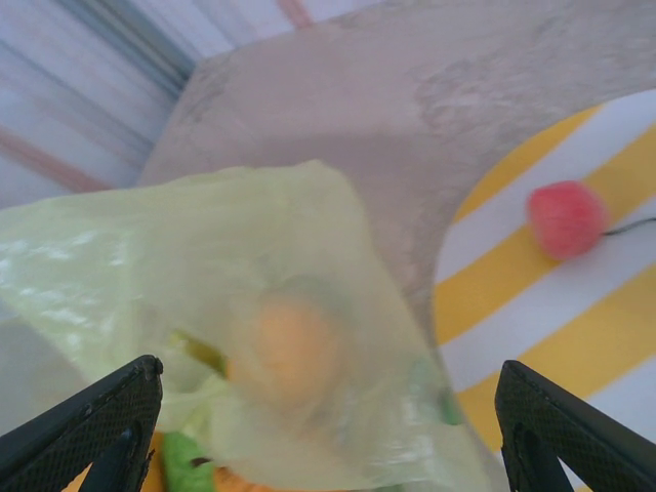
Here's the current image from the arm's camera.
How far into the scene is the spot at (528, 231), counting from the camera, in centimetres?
roughly 25.8 centimetres
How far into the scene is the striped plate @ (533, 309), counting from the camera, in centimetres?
roughly 23.7 centimetres
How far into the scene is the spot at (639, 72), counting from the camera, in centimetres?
roughly 26.8 centimetres
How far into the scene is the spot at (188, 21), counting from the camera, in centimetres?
roughly 60.6 centimetres
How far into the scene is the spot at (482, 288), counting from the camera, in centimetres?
roughly 25.7 centimetres
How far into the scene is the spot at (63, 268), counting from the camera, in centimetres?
roughly 17.5 centimetres
